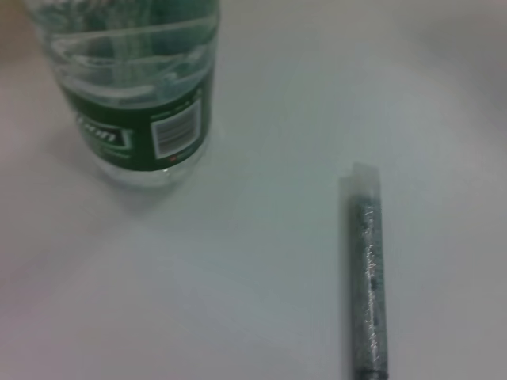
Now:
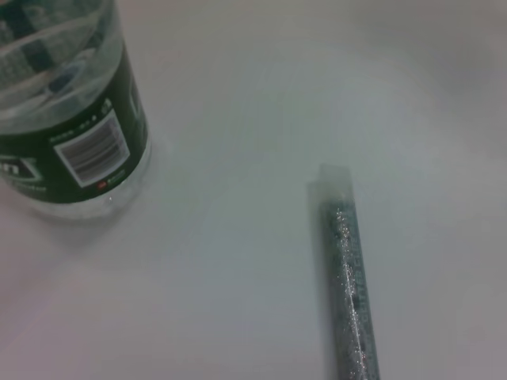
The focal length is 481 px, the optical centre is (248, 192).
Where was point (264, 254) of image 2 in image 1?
[298, 235]
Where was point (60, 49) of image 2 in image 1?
[182, 45]
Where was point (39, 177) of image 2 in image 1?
[128, 146]
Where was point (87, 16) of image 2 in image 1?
[206, 20]
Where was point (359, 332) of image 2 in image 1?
[374, 309]
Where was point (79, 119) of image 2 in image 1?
[177, 103]
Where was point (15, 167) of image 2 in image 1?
[112, 135]
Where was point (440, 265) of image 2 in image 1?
[447, 261]
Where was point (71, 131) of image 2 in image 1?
[168, 112]
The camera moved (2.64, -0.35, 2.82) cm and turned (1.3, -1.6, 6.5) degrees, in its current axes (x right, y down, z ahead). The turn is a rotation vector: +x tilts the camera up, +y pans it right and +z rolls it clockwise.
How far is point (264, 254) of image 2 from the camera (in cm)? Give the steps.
Same point in image 1: (298, 235)
Lens distortion: small
With the camera's turn undone = (298, 235) rotated by (-1.3, 1.6, -6.5) degrees = (317, 239)
Disparity in x = 317 − 264 = 53 px
Pixels from centre = 317 − 248 = 69 px
Depth = (focal length × move right − pixels from centre × move ahead) ÷ disparity = (481 × 2.64 − 69 × 2.82) ÷ 53 = (1269.84 − 194.58) ÷ 53 = 1075.26 ÷ 53 = 20.3 cm
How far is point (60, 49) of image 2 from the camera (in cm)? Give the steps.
Same point in image 1: (182, 45)
Lens distortion: small
With the camera's turn undone = (182, 45) rotated by (-1.3, 1.6, -6.5) degrees = (181, 65)
Disparity in x = 181 − 60 = 121 px
Pixels from centre = 181 − 248 = -67 px
Depth = (focal length × move right − pixels from centre × move ahead) ÷ disparity = (481 × 2.64 − (-67) × 2.82) ÷ 121 = (1269.84 − (-188.94)) ÷ 121 = 1458.78 ÷ 121 = 12.1 cm
